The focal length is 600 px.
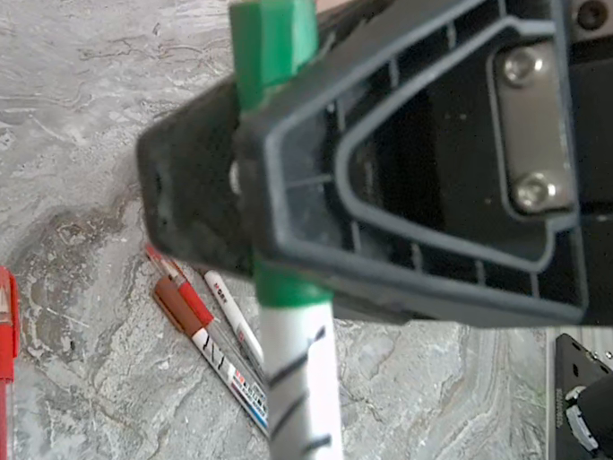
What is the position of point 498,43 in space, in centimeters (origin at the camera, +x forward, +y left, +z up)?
(10.5, -3.3, 3.0)

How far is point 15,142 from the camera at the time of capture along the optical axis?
393mm

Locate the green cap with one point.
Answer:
(268,48)

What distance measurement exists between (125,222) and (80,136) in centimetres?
7.6

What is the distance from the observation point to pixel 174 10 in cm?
60.4

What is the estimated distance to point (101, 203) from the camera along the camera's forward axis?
1.330 feet

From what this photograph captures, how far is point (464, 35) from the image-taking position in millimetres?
99

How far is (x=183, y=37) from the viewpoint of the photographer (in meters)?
0.58

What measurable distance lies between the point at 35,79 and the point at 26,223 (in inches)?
5.21

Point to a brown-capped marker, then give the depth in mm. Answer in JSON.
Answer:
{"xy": [185, 313], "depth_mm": 379}

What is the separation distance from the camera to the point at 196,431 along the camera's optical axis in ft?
1.15

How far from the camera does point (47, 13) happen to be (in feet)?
1.60

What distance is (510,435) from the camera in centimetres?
50.1

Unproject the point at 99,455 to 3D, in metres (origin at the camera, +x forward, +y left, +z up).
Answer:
(0.310, 0.107, -0.108)
